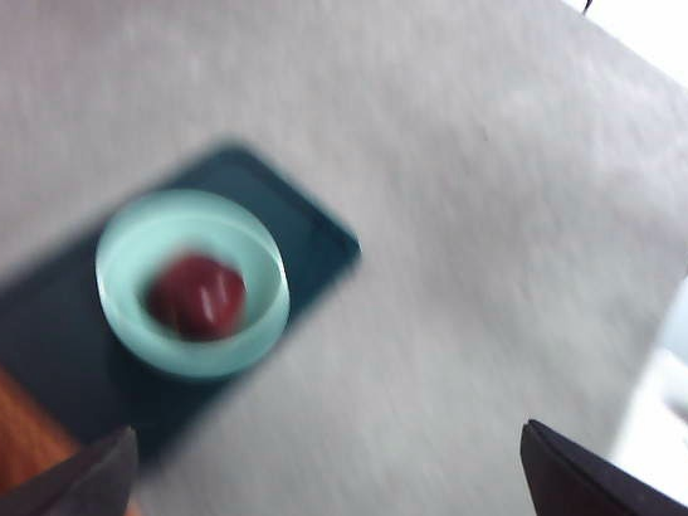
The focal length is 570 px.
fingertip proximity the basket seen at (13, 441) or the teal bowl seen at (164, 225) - the basket
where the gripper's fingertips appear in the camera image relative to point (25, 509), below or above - above
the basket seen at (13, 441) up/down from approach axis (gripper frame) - down 105 millimetres
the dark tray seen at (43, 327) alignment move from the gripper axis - left 198 millimetres, down 82 millimetres
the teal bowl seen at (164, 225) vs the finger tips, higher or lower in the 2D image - higher
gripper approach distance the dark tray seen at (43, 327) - 256 millimetres
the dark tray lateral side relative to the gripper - left
